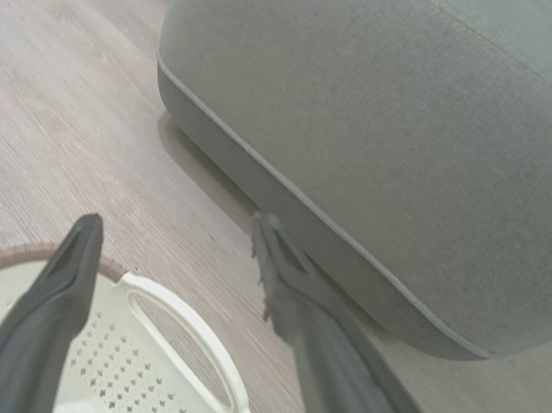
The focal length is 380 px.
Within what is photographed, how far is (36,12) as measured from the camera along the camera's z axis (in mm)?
626

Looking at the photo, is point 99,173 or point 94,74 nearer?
point 99,173

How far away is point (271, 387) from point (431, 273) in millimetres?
207

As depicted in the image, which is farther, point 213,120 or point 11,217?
point 213,120

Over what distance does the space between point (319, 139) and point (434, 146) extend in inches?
4.29

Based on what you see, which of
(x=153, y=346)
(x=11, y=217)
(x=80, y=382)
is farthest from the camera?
(x=11, y=217)

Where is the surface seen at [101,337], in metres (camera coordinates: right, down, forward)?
(-0.132, 0.102, 0.272)

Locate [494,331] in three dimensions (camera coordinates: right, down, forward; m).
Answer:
(0.213, 0.124, 0.435)

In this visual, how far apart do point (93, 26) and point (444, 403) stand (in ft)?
2.845

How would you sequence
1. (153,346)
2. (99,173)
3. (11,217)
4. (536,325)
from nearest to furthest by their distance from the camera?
1. (153,346)
2. (11,217)
3. (536,325)
4. (99,173)

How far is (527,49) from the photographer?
357 mm

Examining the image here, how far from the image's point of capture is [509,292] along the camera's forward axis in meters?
0.405

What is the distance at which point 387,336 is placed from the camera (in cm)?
57.7

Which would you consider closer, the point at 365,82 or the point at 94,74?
the point at 365,82

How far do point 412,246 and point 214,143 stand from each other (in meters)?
0.270

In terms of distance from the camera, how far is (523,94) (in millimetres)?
351

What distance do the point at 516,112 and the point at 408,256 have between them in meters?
0.167

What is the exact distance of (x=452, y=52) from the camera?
360 mm

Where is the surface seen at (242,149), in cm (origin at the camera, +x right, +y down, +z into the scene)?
(-4.3, -7.4, 48.1)

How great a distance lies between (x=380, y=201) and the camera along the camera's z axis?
0.427m

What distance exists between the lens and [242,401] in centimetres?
23.1

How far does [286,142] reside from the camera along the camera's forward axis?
45.0 cm

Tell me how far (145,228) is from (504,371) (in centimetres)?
59.2
